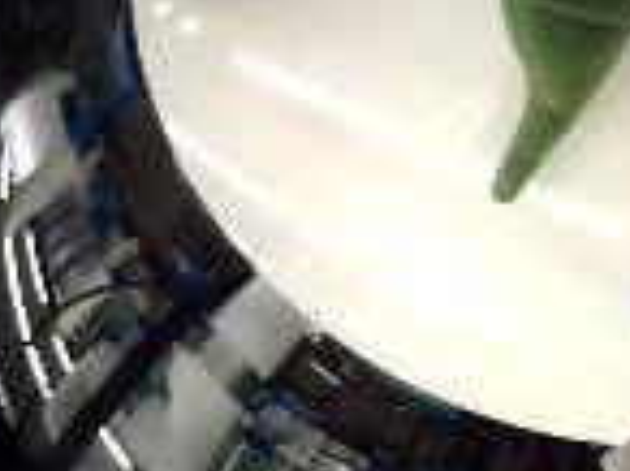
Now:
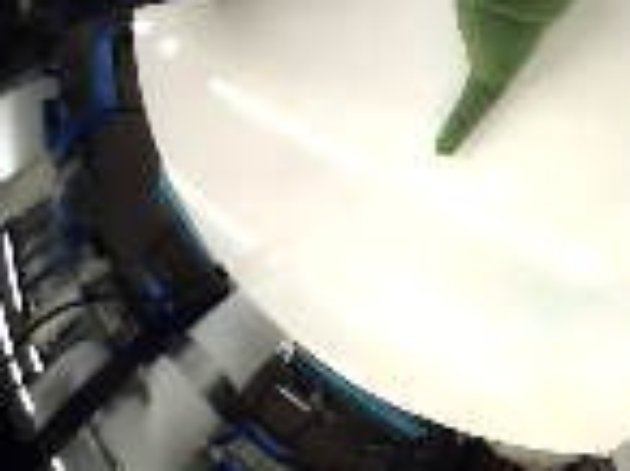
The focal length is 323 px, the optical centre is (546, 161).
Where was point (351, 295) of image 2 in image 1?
[382, 288]
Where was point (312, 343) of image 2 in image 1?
[339, 333]
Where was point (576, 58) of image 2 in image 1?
out of view
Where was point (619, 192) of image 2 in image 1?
out of view
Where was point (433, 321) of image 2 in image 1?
[479, 319]
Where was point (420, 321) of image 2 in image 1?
[464, 318]
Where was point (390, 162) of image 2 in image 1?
[426, 132]
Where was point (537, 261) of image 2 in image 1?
[614, 256]
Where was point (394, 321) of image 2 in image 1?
[433, 317]
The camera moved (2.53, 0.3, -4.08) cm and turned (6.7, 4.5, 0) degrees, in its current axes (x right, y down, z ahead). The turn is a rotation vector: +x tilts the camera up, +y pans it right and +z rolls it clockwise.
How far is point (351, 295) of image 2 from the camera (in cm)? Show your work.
Same point in image 1: (382, 288)
Lens distortion: too large to triangulate
Estimated depth ≈ 21.3 cm
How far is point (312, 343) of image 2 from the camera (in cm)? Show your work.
Same point in image 1: (339, 333)
Lens distortion: too large to triangulate
Estimated depth ≈ 24.4 cm
